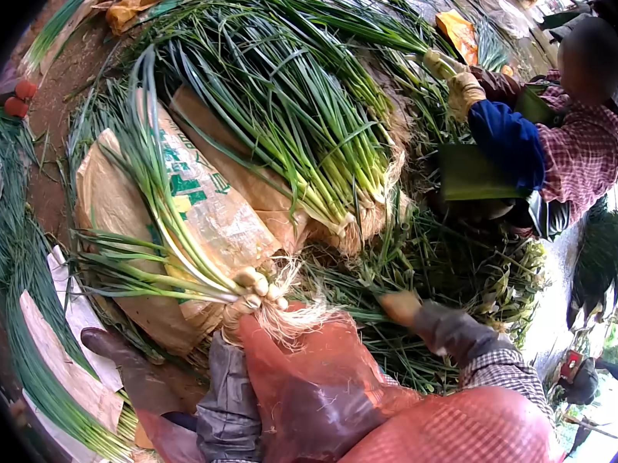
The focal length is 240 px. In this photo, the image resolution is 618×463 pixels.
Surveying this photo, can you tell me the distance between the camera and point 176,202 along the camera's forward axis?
395 mm

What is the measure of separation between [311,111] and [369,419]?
1.711 ft

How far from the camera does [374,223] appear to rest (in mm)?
559

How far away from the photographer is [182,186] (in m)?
0.41

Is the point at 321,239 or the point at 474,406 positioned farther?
the point at 321,239

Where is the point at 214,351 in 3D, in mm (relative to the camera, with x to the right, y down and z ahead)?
(-148, 183, 310)

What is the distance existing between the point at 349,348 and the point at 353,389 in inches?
3.81

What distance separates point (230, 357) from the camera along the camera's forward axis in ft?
0.97

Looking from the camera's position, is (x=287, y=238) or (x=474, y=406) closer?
(x=474, y=406)

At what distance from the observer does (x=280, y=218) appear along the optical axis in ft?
1.73

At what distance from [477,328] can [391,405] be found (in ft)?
0.70

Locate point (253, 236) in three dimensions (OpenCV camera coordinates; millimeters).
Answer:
(-112, 9, 469)

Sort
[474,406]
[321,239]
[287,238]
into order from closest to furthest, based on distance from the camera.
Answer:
[474,406]
[287,238]
[321,239]

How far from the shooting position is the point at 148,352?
1.676ft

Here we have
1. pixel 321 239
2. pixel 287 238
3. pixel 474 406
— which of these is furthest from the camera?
pixel 321 239

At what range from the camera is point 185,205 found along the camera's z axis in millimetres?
410

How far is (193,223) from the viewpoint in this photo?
0.42 m

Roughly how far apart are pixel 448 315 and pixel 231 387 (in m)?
0.42

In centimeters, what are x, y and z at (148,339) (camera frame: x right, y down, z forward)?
(-48.5, 31.7, 53.2)

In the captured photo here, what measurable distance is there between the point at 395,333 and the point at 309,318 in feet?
1.29

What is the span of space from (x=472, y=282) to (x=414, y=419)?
54.4 cm

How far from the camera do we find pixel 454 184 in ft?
1.56
